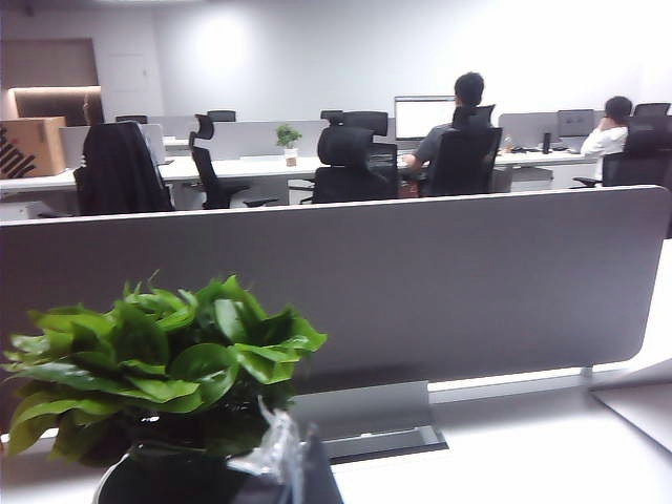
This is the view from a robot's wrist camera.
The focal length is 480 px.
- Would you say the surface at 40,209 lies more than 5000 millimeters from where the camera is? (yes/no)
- no
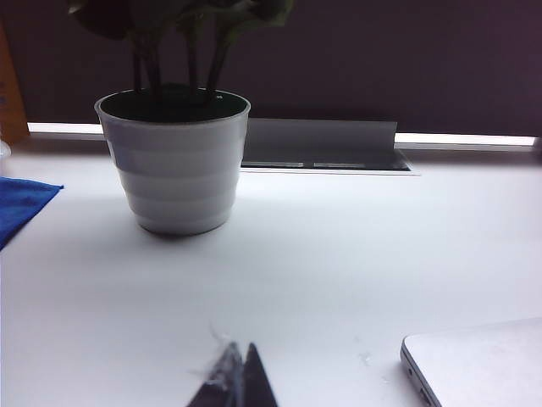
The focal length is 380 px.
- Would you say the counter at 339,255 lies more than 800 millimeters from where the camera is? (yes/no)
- no
